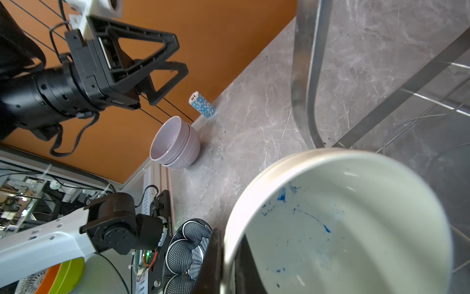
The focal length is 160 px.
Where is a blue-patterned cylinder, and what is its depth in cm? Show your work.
Pixel: (201, 103)
Opposite edges: (191, 95), (212, 115)
Apparent span = sqrt((212 - 191)^2 + (115 - 95)^2) = 29 px
True span ≈ 7.8 cm
Depth = focal length * true span / apparent span = 160 * 7.8 / 29 = 43.0 cm
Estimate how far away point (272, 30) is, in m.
0.506
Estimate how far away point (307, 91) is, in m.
0.120
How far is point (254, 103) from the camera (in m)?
0.393
